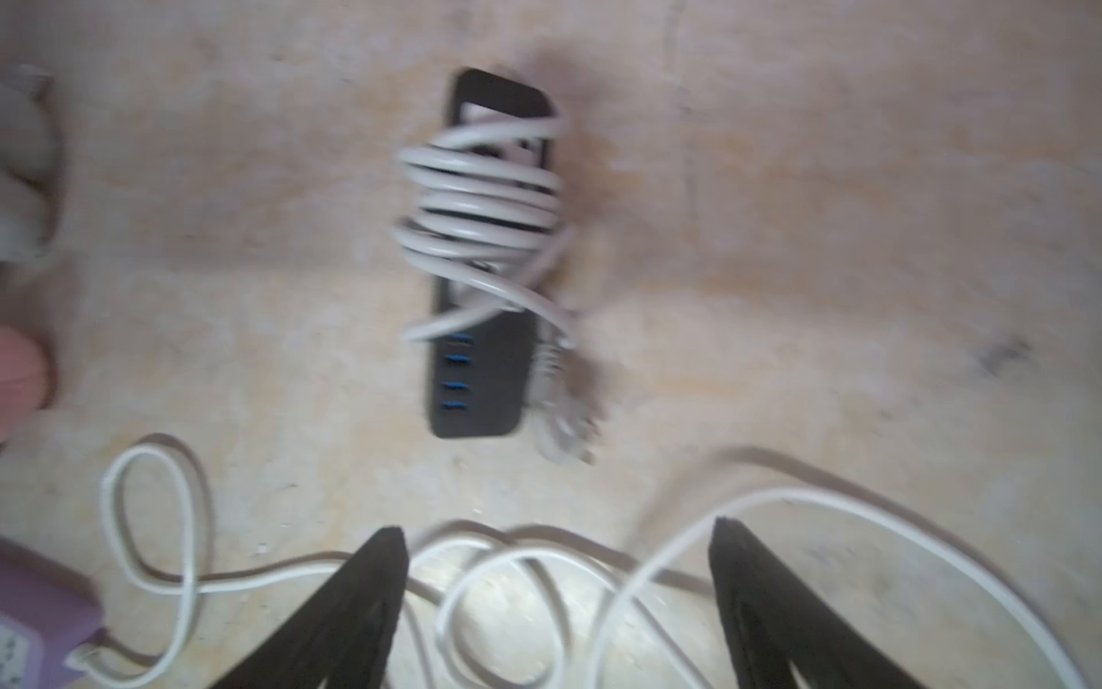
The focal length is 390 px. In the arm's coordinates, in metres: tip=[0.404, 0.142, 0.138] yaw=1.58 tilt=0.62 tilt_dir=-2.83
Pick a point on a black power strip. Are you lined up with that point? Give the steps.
Black power strip: pixel (480, 362)
Where the gripper would land if lowered vertically: (603, 464)
Offset right in the picture ≈ -0.057 m
Offset up in the picture ≈ 0.052 m
Picture right, in the arm's axes = (cos(yaw), sin(yaw)) = (cos(1.58), sin(1.58)) = (-0.009, 1.000)
Picture up, in the arm's axes = (-sin(yaw), cos(yaw)) = (-1.000, -0.009)
Move = offset right × picture right + offset up × picture up = -0.057 × (-0.009, 1.000) + 0.052 × (-1.000, -0.009) = (-0.051, -0.057) m
Goal = tip + move = (0.404, 0.142) + (-0.051, -0.057) = (0.353, 0.085) m
Distance to move = √((-0.051)² + (-0.057)²) = 0.076 m
Lined up (within 0.02 m)? 0.076 ≥ 0.02, so no
